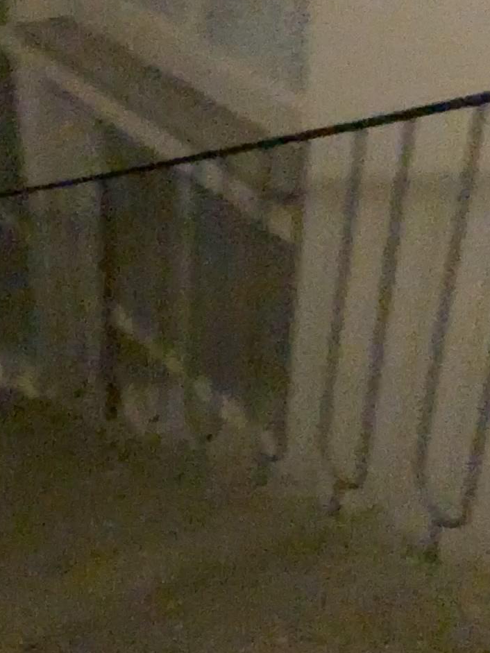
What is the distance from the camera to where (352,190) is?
8.28 feet

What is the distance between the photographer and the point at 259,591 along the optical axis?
6.58 ft

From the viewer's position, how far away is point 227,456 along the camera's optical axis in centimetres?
276

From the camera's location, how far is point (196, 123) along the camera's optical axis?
130 inches

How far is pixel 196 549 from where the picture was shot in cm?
226

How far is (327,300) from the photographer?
267 centimetres

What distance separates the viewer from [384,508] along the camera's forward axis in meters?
2.56

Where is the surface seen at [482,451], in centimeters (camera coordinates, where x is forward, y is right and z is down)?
(246, 52, 27)

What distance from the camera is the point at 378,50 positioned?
2336 mm

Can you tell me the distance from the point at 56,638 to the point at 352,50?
1.35 m

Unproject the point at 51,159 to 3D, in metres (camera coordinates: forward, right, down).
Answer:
(4.13, -0.73, -0.63)

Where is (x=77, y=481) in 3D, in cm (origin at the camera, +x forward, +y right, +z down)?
(292, -44, 41)

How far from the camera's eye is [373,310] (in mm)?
2480
